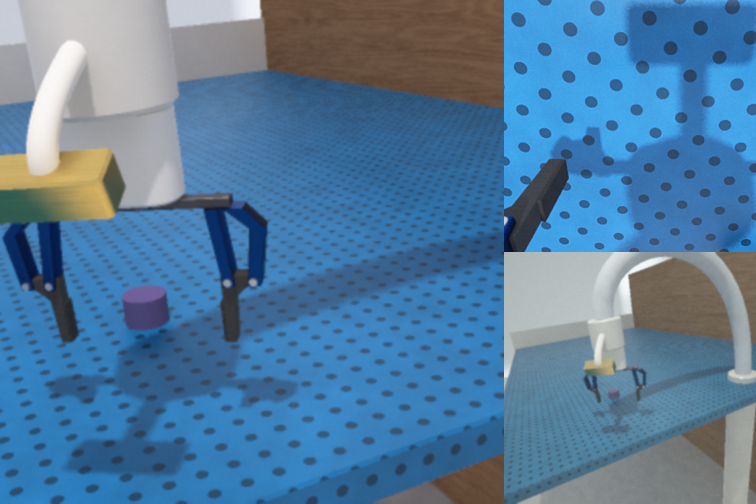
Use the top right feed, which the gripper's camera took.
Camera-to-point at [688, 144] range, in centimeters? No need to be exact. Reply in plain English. Its depth is about 19 centimetres.
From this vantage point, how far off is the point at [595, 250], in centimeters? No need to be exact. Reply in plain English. About 25 centimetres.
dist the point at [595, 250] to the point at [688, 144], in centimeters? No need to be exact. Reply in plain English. It comes to 12 centimetres.
